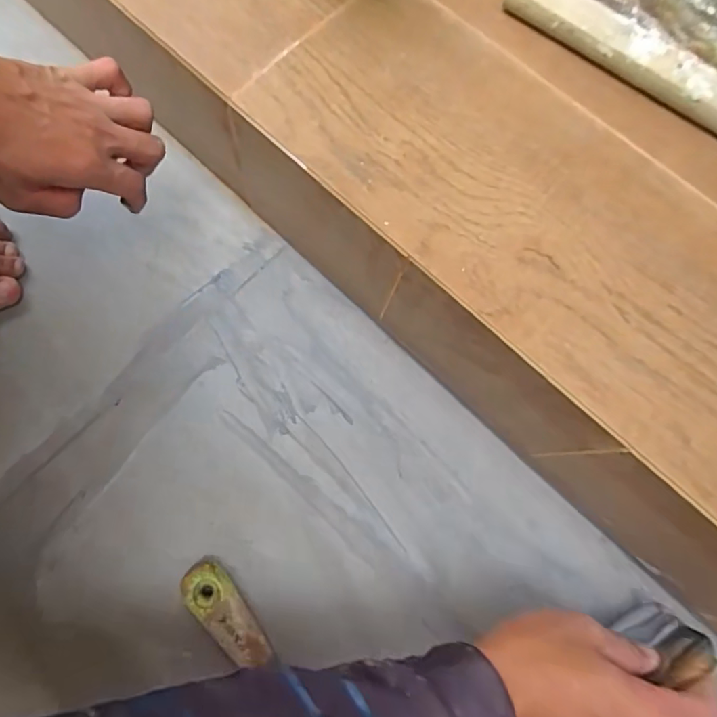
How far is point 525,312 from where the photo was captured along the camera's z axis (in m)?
0.299

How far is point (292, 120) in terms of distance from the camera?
311 mm

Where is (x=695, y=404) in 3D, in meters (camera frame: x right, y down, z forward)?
(0.172, 0.021, 0.299)

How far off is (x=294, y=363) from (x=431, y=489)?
0.142 meters

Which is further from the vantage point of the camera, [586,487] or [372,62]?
[586,487]

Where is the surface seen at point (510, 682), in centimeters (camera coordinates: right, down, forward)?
(7.3, 15.9, 29.6)

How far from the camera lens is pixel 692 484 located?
291mm

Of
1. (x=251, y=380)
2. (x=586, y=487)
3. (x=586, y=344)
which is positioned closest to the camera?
(x=586, y=344)

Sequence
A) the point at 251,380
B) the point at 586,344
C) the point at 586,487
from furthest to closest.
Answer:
1. the point at 251,380
2. the point at 586,487
3. the point at 586,344

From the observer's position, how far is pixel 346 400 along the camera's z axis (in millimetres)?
433

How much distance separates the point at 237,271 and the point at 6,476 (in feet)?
0.779

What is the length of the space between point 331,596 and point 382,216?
274 millimetres

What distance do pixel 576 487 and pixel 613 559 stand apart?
0.249 ft

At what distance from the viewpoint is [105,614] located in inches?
15.15

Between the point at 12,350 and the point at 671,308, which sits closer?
the point at 671,308

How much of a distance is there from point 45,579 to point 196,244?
0.277 meters

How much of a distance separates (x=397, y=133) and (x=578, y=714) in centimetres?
32.0

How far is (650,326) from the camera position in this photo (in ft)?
1.005

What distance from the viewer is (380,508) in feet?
1.376

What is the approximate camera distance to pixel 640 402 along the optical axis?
0.970 ft

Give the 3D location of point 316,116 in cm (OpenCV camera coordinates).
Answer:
(-2.7, -14.9, 31.2)

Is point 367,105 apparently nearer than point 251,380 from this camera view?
Yes

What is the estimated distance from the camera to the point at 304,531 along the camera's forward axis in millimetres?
410
